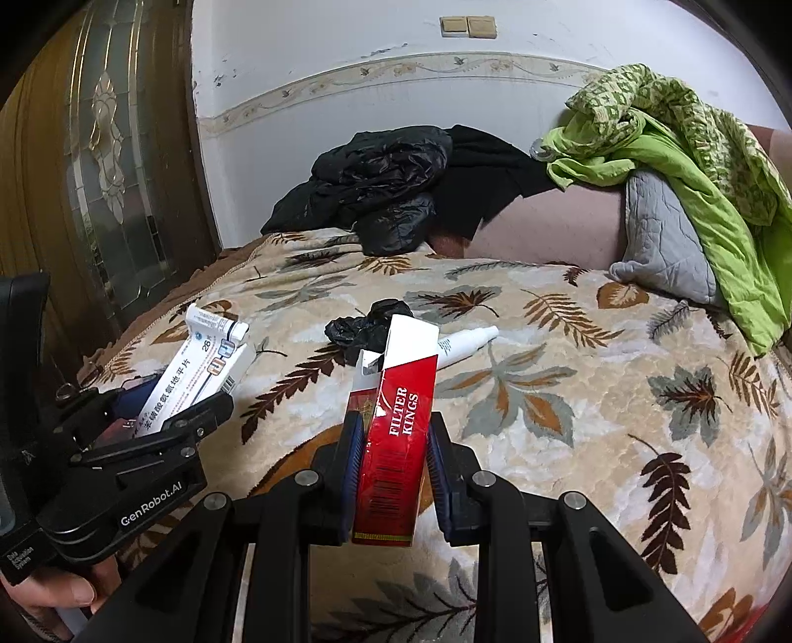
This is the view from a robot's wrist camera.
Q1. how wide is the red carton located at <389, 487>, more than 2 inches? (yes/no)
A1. No.

